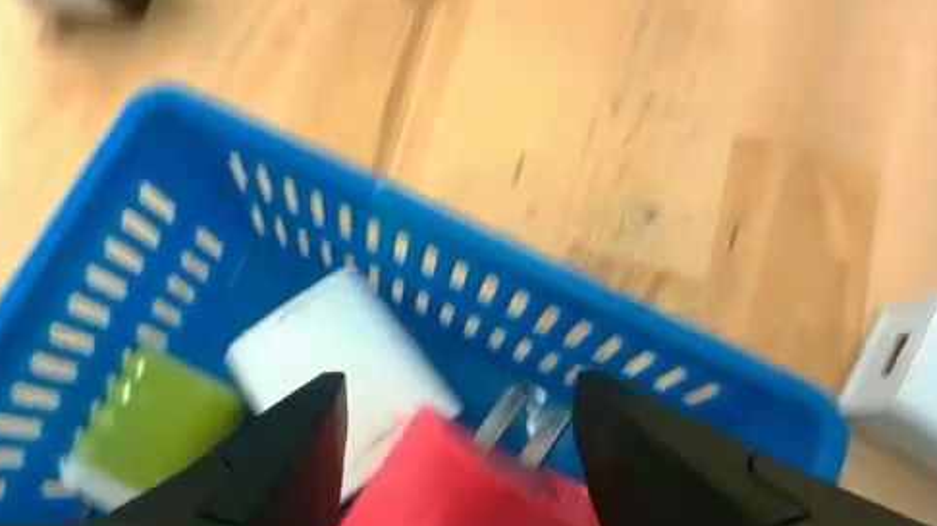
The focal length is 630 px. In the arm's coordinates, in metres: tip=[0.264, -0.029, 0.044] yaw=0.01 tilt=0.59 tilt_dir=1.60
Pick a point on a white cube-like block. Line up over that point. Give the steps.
White cube-like block: at (932, 392)
Going straight down, the gripper lands at: (451, 407)
Offset right in the image ≈ 0.110 m
Offset up in the image ≈ 0.001 m
Image right, in the arm's axes = (cos(yaw), sin(yaw)) = (cos(0.01), sin(0.01)) = (1.000, 0.010)
Image up, in the arm's axes = (-sin(yaw), cos(yaw)) = (-0.010, 1.000)
Move = offset right × image right + offset up × image up = 0.110 × (1.000, 0.010) + 0.001 × (-0.010, 1.000) = (0.110, 0.002) m
Goal = tip + move = (0.264, -0.029) + (0.110, 0.002) = (0.374, -0.027) m
Distance to move = √(0.110² + 0.002²) = 0.110 m
Lined up before the move (within 0.02 m)? 0.110 ≥ 0.02, so no
